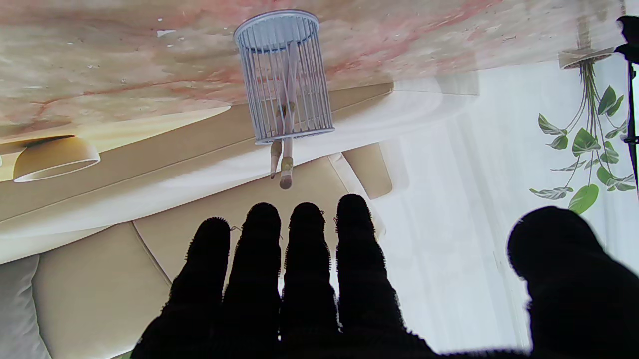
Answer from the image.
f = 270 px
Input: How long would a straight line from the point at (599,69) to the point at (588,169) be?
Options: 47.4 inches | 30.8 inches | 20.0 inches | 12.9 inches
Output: 12.9 inches
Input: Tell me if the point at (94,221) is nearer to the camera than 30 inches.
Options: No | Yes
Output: Yes
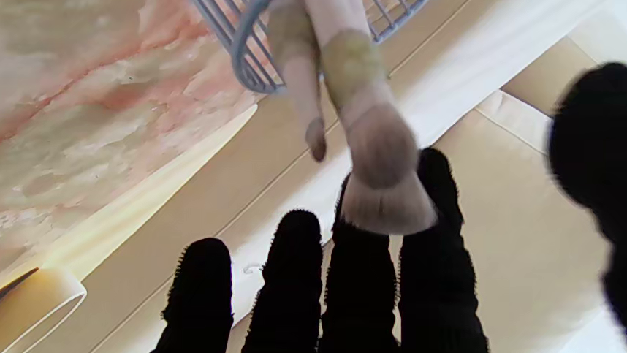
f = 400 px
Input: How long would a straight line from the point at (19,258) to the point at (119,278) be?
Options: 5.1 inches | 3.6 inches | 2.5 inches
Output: 3.6 inches
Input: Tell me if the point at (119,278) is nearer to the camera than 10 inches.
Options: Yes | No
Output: No
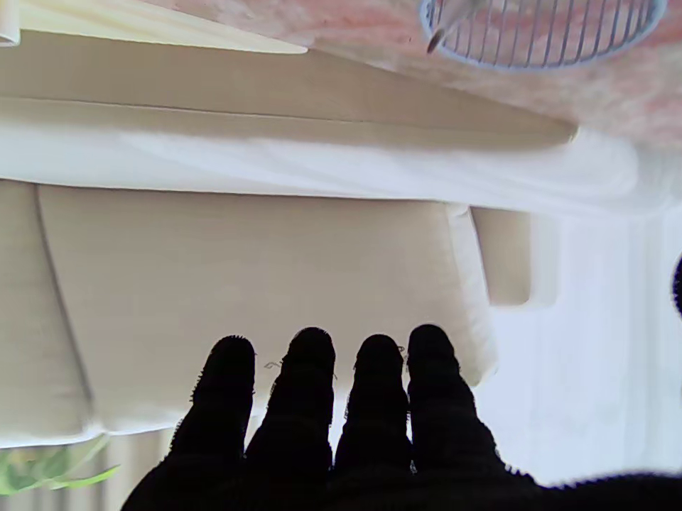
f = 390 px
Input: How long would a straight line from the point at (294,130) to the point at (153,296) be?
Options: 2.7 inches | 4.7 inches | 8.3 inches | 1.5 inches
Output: 8.3 inches
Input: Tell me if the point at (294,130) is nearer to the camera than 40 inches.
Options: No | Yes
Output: Yes
